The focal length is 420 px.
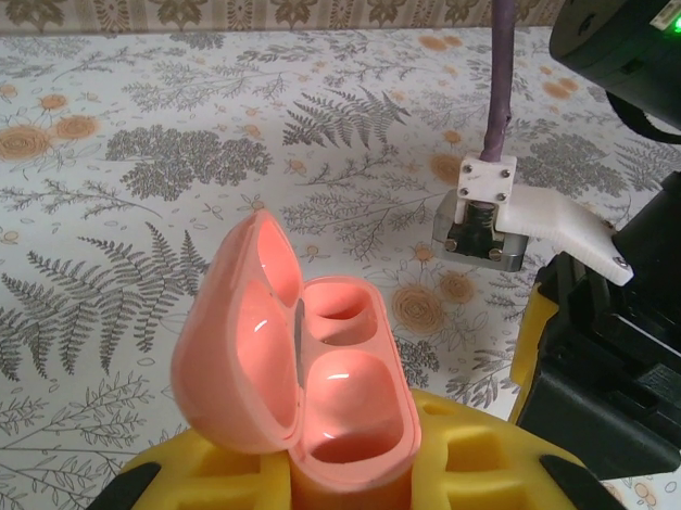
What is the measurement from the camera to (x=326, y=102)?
0.444m

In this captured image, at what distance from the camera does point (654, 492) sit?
261mm

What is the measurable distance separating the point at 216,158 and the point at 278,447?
33.1cm

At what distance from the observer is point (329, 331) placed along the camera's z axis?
94 mm

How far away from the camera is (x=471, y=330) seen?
0.307m

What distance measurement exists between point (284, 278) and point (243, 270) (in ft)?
0.079

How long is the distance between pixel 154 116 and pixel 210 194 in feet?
0.348

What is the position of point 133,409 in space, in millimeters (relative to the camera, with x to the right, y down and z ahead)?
(-113, 84, 228)

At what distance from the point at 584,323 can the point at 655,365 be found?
2.6 centimetres

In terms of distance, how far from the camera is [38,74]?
0.375 meters

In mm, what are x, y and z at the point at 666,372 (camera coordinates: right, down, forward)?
(111, 40, 142)

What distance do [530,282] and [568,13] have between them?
24.8cm

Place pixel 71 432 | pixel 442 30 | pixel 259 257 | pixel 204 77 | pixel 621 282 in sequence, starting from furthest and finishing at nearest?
pixel 442 30
pixel 204 77
pixel 71 432
pixel 621 282
pixel 259 257

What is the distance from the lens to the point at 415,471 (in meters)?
0.060

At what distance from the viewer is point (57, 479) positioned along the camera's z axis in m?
0.203

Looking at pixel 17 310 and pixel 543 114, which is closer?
pixel 17 310

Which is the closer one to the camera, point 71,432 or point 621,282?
point 621,282

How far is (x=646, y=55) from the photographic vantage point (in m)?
0.115

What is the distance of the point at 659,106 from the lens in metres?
0.126

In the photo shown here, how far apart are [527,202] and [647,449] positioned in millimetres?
105

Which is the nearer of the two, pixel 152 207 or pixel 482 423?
pixel 482 423

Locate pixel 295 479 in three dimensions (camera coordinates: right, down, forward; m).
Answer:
(-0.007, 0.033, 0.062)

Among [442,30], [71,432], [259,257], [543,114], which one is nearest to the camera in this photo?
[259,257]
